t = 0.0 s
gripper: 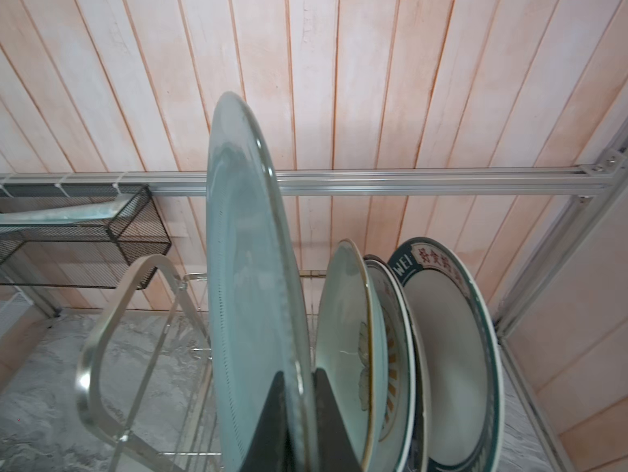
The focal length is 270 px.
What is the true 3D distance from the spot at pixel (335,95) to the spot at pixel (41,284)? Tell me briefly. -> They're about 84.4 cm apart.
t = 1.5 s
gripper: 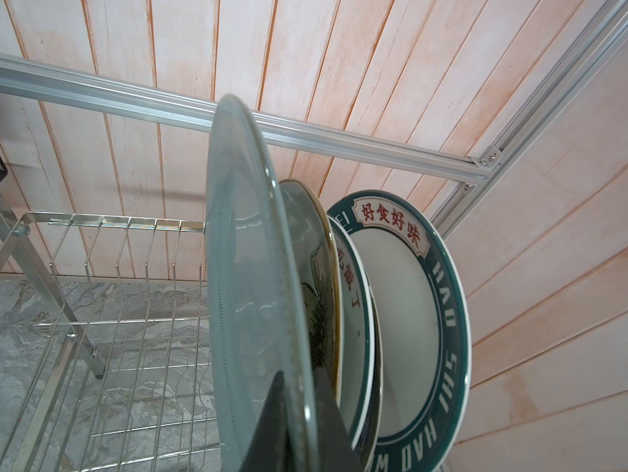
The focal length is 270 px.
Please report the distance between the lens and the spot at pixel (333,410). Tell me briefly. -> Looks like 7.4 cm.
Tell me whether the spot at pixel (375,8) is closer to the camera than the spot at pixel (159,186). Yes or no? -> Yes
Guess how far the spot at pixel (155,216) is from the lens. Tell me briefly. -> It's 48.7 cm away.
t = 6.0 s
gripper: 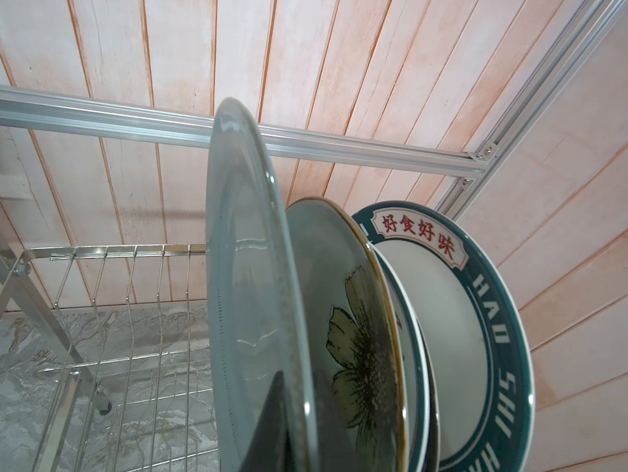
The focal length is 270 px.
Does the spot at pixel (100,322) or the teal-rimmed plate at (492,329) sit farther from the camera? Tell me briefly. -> The spot at pixel (100,322) is the more distant one.
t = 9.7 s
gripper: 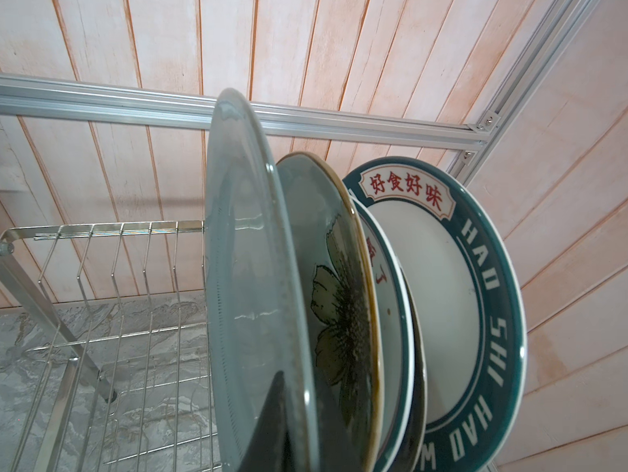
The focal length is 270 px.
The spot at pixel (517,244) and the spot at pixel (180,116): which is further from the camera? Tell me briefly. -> The spot at pixel (517,244) is farther.
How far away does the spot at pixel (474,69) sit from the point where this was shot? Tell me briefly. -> Roughly 44.5 cm.
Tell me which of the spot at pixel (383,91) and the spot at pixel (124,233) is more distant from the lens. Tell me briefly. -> Probably the spot at pixel (383,91).
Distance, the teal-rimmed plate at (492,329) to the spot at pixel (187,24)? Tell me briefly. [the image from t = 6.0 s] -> 39.2 cm
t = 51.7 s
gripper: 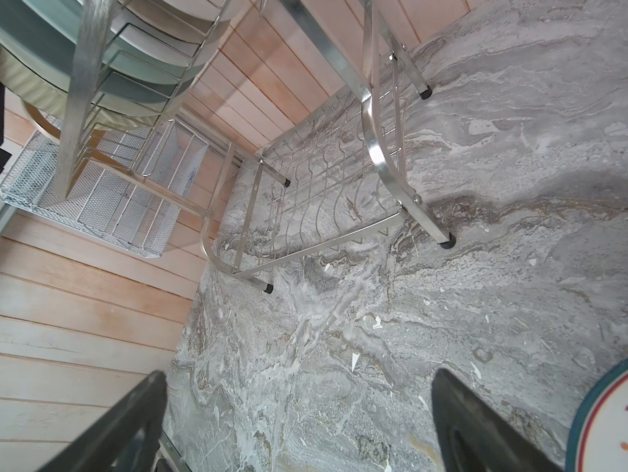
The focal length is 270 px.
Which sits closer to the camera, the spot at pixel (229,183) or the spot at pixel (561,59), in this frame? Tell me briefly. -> It's the spot at pixel (561,59).
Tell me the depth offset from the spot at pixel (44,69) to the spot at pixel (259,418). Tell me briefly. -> The spot at pixel (259,418) is farther by 20.8 cm.
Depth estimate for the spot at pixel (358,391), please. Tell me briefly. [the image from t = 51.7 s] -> Maybe 30.5 cm.
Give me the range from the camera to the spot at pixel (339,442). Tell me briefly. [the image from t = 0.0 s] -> 6.4 cm from the camera.
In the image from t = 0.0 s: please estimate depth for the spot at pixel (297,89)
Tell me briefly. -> It's roughly 40.5 cm from the lens.
